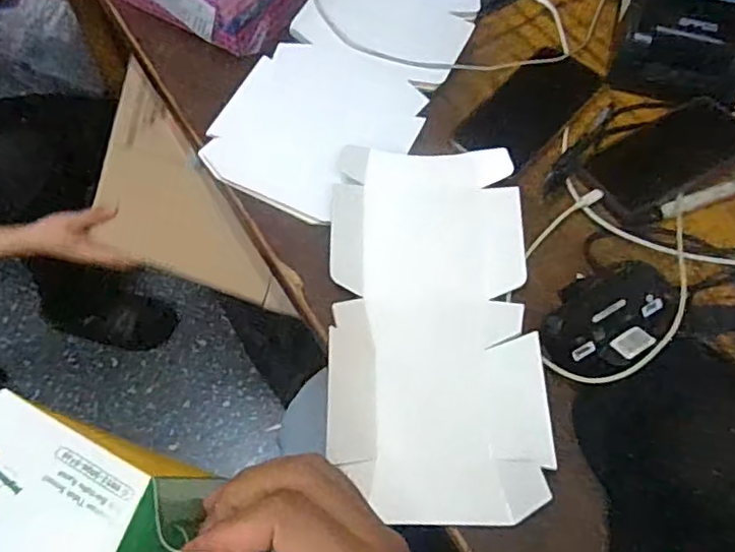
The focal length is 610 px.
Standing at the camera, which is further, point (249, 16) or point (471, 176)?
point (249, 16)

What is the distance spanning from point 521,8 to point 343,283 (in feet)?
1.31

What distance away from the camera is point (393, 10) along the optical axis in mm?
662

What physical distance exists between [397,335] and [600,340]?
0.531 feet

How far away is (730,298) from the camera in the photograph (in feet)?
1.79

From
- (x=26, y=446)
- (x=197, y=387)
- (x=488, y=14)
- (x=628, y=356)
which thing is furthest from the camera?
(x=197, y=387)

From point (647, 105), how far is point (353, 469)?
46.8cm

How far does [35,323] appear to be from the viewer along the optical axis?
134.4 centimetres

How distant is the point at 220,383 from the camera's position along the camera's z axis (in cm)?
129.0

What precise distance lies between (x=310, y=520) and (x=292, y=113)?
44.8cm

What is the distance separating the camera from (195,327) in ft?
4.38

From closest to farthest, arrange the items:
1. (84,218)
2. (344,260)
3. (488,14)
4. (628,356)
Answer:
1. (628,356)
2. (344,260)
3. (488,14)
4. (84,218)

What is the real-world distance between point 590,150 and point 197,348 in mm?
960

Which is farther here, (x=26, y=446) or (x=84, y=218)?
(x=84, y=218)

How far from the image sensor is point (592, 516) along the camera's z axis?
18.58 inches

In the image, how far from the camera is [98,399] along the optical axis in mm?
1277

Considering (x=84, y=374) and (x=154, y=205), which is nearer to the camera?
(x=154, y=205)

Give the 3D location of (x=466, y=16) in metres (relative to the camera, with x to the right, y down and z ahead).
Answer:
(0.107, -0.281, 0.661)

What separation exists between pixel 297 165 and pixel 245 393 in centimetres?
79.1

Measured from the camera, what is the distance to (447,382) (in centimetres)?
50.6

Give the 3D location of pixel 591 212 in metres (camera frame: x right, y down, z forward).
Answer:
(0.207, -0.059, 0.575)

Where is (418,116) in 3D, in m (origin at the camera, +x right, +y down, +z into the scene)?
(0.050, -0.159, 0.608)

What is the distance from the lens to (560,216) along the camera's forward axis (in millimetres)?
574
